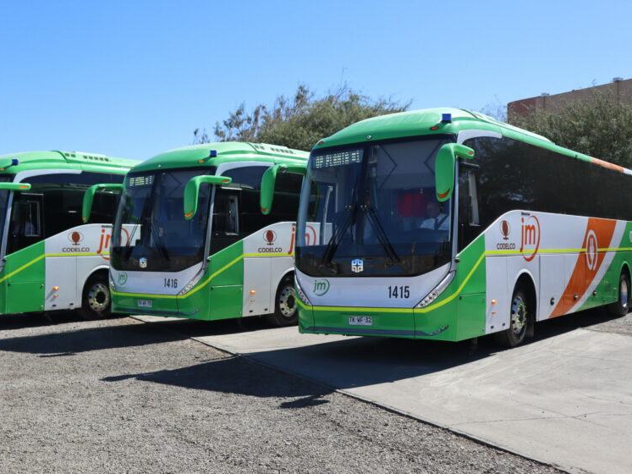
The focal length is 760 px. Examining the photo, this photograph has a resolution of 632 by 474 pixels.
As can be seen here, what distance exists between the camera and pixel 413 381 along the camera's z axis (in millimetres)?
9126

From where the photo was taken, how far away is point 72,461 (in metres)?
5.74

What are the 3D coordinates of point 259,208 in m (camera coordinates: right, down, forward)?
(-1.08, -0.54, 14.41)

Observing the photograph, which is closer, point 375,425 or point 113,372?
point 375,425

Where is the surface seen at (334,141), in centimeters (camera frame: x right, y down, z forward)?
(26, -135, 1075)

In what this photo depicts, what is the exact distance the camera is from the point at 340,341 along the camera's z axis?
13.1 meters

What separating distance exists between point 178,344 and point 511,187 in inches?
237

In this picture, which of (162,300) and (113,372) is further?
(162,300)

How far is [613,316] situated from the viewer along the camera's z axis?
1670 cm

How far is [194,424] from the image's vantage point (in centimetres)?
695

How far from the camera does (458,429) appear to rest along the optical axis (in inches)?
262

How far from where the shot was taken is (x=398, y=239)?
9742 millimetres

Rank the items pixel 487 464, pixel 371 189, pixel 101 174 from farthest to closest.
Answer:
pixel 101 174
pixel 371 189
pixel 487 464

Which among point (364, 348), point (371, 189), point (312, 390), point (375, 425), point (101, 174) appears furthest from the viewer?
point (101, 174)

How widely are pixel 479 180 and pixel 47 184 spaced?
9.23 m

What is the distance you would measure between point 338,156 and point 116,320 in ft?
27.1

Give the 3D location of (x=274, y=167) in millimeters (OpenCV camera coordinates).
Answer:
(-641, -1079, 11722)

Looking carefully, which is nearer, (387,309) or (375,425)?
(375,425)

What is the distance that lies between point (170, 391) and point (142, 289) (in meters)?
5.10

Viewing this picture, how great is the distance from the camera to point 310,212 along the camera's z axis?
1068 centimetres

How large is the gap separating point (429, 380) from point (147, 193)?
6.71 meters

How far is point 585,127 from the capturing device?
2420 centimetres

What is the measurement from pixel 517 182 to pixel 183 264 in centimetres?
569
